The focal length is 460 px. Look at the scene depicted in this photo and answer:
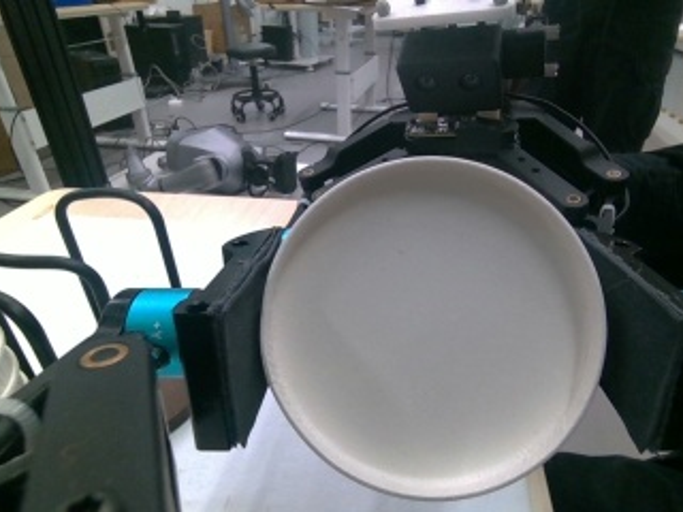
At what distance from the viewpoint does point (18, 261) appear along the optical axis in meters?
0.223

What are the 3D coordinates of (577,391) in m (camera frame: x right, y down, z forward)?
(0.039, 0.022, 0.072)

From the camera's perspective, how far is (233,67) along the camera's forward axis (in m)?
4.319

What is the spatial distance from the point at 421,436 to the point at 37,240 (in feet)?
1.830

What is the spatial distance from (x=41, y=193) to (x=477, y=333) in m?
2.428

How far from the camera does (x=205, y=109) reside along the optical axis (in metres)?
3.418

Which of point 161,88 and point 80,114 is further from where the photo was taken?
point 161,88

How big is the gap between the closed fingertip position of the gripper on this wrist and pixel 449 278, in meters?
0.031

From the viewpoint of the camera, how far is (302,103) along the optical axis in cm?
363.6

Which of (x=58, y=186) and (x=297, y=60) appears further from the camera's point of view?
(x=297, y=60)

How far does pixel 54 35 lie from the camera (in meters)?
1.157

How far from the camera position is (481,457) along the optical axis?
7.8cm

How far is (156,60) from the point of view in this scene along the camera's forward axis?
3.851m

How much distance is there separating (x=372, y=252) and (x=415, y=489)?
0.041 metres

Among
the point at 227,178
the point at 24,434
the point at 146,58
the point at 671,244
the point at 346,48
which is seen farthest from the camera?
the point at 146,58

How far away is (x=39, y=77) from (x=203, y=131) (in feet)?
3.089

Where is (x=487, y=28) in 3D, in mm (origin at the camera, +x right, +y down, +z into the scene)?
(55, -85, 168)

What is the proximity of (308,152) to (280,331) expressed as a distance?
264.7cm

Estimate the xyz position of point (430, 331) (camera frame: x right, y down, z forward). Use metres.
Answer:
(0.015, 0.013, 0.079)

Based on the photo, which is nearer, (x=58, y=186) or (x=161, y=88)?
(x=58, y=186)

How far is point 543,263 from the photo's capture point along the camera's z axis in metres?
0.079

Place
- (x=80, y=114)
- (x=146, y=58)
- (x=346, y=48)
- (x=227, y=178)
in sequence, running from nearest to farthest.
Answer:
(x=80, y=114)
(x=227, y=178)
(x=346, y=48)
(x=146, y=58)

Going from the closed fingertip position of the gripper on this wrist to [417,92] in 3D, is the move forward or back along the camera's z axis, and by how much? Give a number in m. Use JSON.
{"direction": "forward", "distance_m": 0.079}

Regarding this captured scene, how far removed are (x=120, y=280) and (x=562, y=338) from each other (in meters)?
0.449

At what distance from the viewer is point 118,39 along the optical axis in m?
2.466

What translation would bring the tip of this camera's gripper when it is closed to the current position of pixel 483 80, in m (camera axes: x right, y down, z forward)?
(0.035, -0.076, 0.064)

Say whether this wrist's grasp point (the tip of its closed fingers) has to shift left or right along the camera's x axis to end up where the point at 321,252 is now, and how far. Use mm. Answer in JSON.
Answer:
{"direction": "left", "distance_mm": 24}
